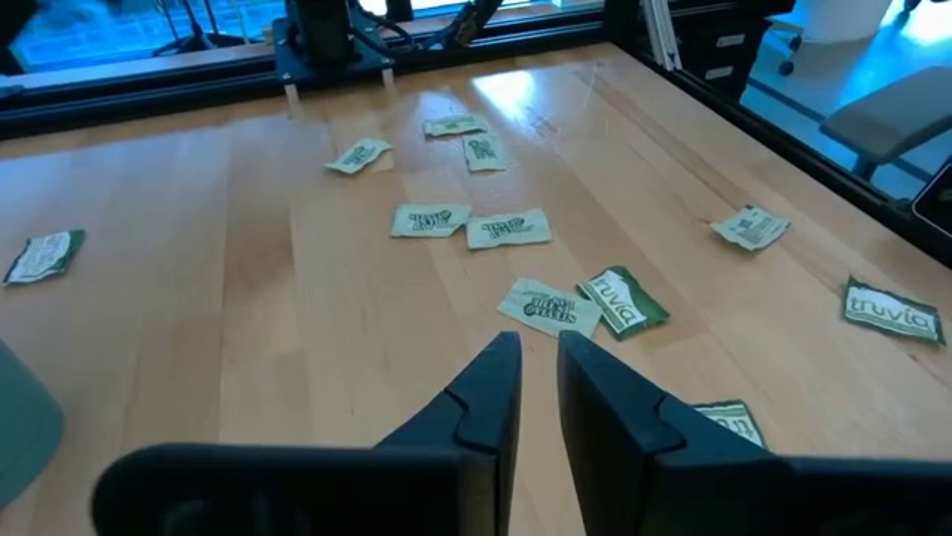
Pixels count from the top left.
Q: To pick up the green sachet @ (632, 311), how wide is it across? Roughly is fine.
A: The estimated width of the green sachet @ (632, 311) is 2 inches.
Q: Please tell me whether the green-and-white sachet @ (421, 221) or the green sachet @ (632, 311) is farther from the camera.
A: When the green-and-white sachet @ (421, 221) and the green sachet @ (632, 311) are compared by camera distance, the farther is the green-and-white sachet.
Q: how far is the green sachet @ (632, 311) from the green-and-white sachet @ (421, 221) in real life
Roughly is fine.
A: Measured in 3D, the distance from the green-and-white sachet @ (421, 221) to the green sachet @ (632, 311) is 7 inches.
